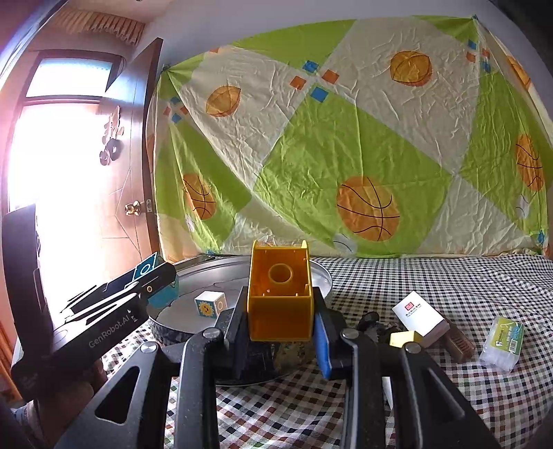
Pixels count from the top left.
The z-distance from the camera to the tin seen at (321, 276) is 30 cm.
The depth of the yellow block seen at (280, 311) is 10 cm.
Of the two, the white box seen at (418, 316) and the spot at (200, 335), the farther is the white box seen at (418, 316).
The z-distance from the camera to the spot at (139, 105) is 67 cm.
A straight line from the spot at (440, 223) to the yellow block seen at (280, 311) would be 50 cm long.
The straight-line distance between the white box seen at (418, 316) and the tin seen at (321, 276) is 15 cm.
